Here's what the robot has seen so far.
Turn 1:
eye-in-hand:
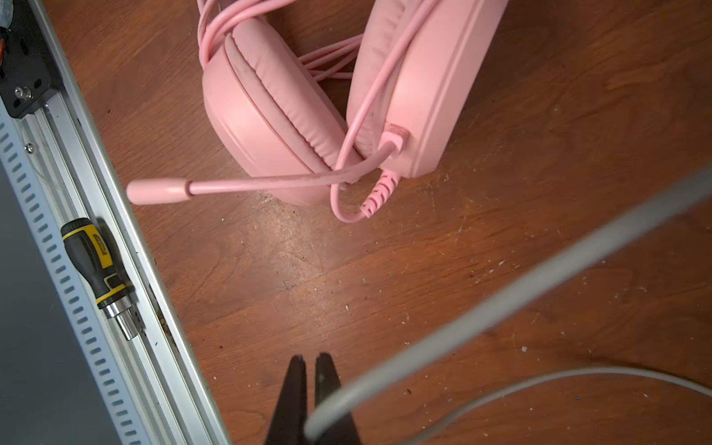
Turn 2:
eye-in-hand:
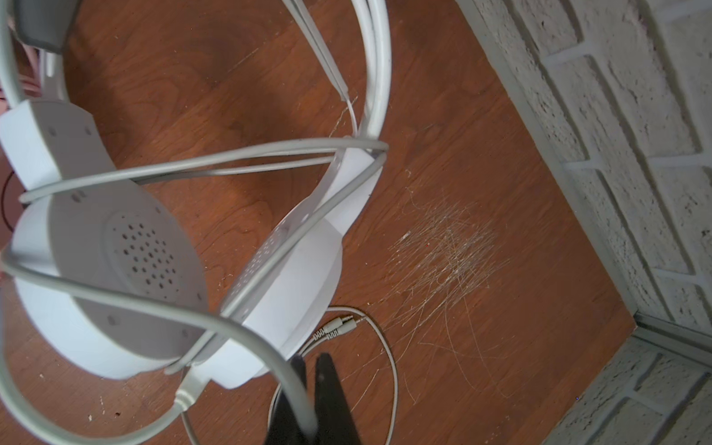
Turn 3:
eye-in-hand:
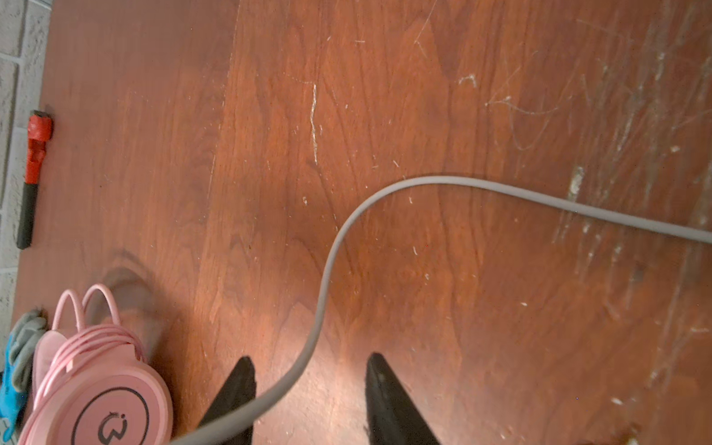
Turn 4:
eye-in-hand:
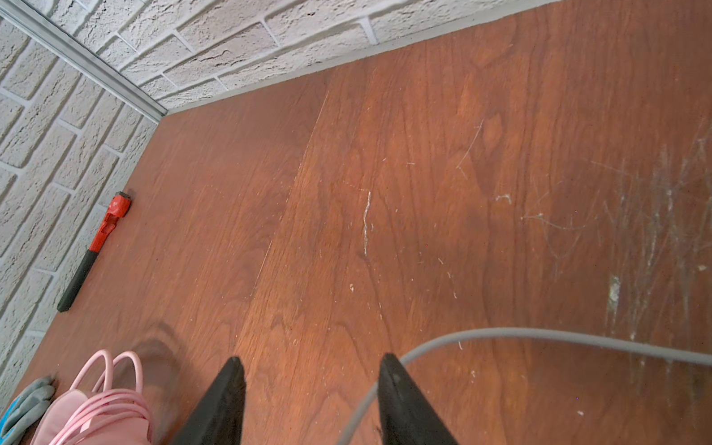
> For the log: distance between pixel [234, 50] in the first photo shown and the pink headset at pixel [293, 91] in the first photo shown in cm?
Roughly 3.5 cm
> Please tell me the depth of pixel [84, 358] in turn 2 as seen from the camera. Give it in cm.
Roughly 11.2 cm
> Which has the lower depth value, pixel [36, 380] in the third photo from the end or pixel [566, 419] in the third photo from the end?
Pixel [36, 380] in the third photo from the end
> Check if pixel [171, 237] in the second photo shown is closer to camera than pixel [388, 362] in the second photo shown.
Yes
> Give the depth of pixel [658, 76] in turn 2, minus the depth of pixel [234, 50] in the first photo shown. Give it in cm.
19.7 cm
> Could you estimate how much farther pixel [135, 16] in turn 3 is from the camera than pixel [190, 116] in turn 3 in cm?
Roughly 4.9 cm
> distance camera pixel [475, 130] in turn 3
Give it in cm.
Roughly 16.4 cm
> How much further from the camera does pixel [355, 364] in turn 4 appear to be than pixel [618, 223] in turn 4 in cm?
Roughly 3.5 cm
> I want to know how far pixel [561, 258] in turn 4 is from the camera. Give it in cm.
Roughly 18.3 cm
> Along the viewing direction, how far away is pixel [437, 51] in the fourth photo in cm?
Roughly 28.6 cm
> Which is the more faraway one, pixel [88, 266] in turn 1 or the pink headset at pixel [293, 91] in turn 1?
Pixel [88, 266] in turn 1
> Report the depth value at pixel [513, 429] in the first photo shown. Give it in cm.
Roughly 24.3 cm
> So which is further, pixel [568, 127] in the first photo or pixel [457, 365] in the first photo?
Pixel [457, 365] in the first photo
